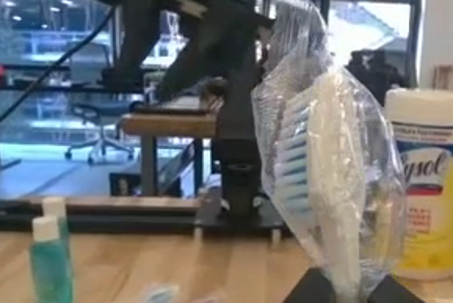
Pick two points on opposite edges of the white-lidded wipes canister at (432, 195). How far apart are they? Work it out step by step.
True span ≈ 21.3 cm
Edges: (432, 90), (432, 278)
Span in the image = 278 - 90 = 188 px
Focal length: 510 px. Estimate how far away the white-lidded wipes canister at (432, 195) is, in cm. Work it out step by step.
Distance from the camera = focal length * true span / span in the image = 510 * 21.3 / 188 = 57.8 cm
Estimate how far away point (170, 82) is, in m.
0.322
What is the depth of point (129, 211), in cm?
76.2
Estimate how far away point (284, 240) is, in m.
0.701
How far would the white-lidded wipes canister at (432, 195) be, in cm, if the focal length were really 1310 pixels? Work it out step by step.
Distance from the camera = focal length * true span / span in the image = 1310 * 21.3 / 188 = 148.4 cm
